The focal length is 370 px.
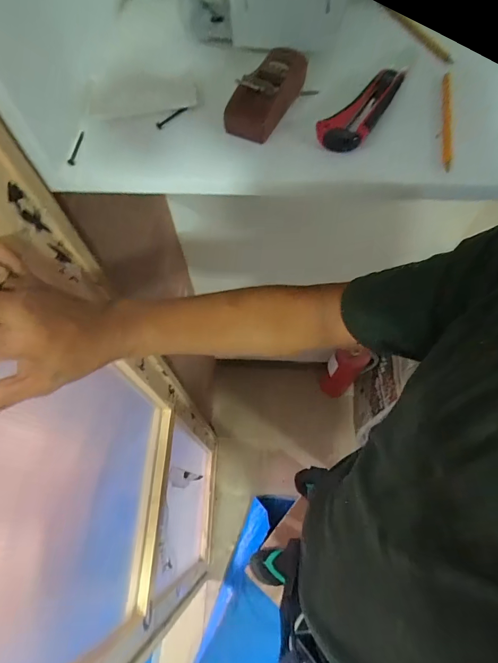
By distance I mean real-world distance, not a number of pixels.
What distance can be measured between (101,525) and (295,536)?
110.1cm

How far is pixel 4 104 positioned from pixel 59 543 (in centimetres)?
200.8

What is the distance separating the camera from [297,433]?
1.749 m

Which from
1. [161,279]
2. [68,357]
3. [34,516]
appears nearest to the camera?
[68,357]

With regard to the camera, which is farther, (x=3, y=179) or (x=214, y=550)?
(x=214, y=550)

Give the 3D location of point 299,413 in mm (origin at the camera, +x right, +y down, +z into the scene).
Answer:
(237, 384, 1740)

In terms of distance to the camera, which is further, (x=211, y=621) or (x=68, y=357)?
(x=211, y=621)

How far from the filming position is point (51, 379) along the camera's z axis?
0.984 feet

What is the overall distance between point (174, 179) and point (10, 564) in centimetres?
197.7

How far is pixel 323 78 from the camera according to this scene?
16.01 inches

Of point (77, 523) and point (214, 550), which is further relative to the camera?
point (77, 523)

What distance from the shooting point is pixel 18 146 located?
12.64 inches

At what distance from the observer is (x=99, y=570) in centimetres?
181.4

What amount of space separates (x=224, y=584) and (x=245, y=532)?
191 millimetres

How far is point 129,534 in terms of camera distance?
1934 millimetres

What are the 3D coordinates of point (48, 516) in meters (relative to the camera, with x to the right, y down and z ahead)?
(-0.931, 0.857, 1.721)

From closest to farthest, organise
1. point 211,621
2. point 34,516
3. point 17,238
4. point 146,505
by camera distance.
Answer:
point 17,238 < point 146,505 < point 211,621 < point 34,516

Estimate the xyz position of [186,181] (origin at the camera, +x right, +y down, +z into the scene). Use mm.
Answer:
(-61, -145, 360)

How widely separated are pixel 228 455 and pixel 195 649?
2.368 feet

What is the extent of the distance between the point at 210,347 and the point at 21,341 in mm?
173

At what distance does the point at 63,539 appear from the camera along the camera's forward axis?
1762 millimetres

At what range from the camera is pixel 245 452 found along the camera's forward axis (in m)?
1.669

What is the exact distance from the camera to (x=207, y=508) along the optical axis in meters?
1.540
